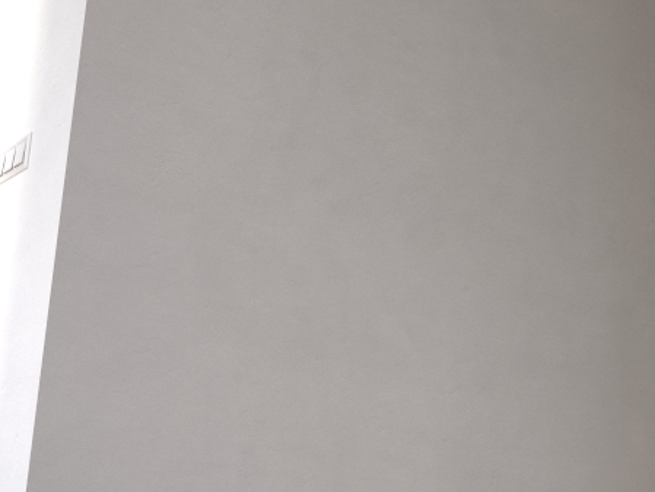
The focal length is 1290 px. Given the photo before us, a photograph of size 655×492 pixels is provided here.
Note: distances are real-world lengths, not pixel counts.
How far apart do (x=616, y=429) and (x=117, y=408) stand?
1390 millimetres

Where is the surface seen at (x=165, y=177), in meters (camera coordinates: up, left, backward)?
(0.14, 0.33, -2.71)

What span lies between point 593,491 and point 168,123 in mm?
1416

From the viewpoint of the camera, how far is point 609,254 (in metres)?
3.41

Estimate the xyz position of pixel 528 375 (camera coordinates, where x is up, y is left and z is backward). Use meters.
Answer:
(-0.32, -0.50, -3.17)

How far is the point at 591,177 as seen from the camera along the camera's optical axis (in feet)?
11.2

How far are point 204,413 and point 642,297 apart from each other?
4.50 feet

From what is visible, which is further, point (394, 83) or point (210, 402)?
point (394, 83)

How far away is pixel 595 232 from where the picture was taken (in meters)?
3.39

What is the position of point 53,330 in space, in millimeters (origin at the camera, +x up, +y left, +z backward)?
(-163, 521, -2522)

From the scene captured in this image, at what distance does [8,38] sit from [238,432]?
3.58ft

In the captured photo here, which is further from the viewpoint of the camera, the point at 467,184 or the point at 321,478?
the point at 467,184

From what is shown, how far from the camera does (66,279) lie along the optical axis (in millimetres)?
2554

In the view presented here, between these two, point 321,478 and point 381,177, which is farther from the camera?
point 381,177

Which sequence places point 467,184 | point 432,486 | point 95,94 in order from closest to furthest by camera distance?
1. point 95,94
2. point 432,486
3. point 467,184

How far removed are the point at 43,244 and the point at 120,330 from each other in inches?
9.0

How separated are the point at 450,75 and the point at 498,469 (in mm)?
972

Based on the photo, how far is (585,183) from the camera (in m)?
3.40

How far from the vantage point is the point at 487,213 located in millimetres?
3191

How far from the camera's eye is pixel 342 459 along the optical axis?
2.83m

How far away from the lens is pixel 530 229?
10.7ft

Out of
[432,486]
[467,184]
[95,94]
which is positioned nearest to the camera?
[95,94]

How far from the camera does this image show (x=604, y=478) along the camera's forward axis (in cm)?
326
